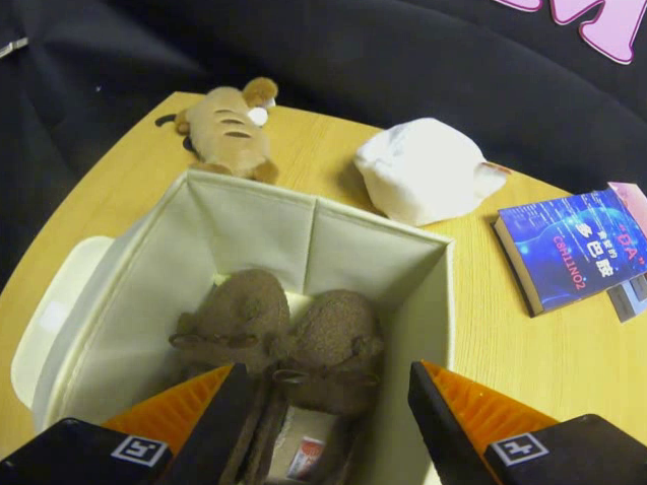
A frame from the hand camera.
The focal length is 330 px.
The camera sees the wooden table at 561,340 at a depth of 341 mm.
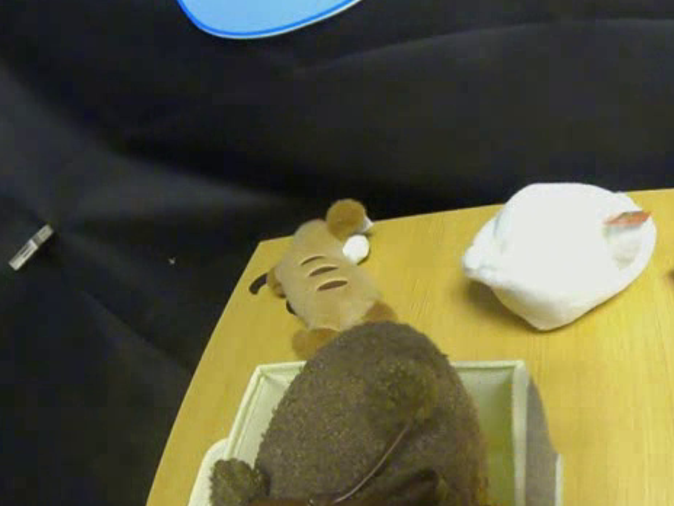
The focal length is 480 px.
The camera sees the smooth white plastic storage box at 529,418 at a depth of 214 mm.
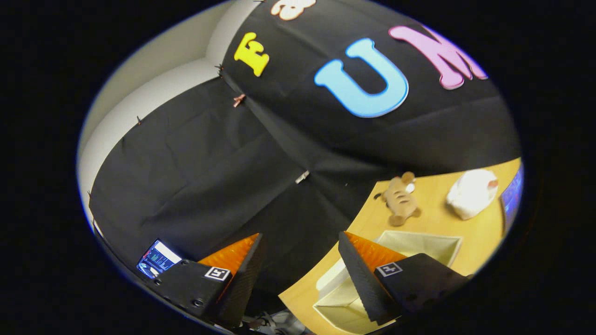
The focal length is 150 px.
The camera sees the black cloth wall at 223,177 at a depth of 842 mm.
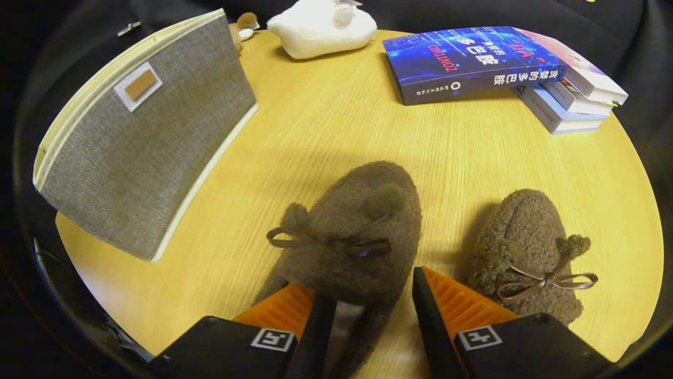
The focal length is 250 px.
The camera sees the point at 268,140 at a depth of 298 mm.
